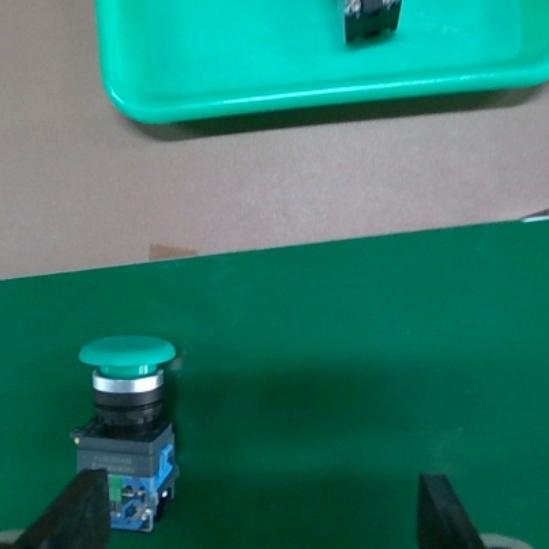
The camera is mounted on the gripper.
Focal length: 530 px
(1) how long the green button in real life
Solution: 4.0 centimeters
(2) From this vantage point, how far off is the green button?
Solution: 21.8 centimeters
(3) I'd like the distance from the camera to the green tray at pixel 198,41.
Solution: 30.4 centimeters
